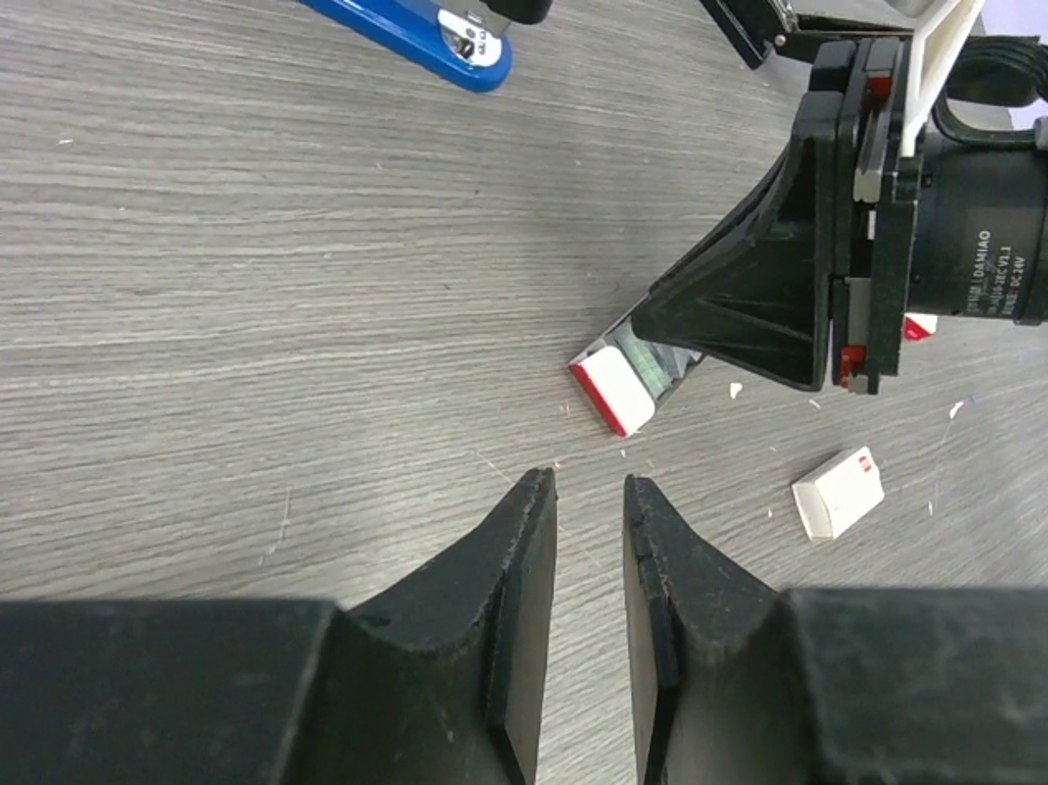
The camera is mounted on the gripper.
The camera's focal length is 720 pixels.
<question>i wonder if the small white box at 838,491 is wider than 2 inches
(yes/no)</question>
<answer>No.</answer>
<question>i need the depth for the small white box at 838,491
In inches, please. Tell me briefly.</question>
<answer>Somewhere near 14.2 inches.</answer>
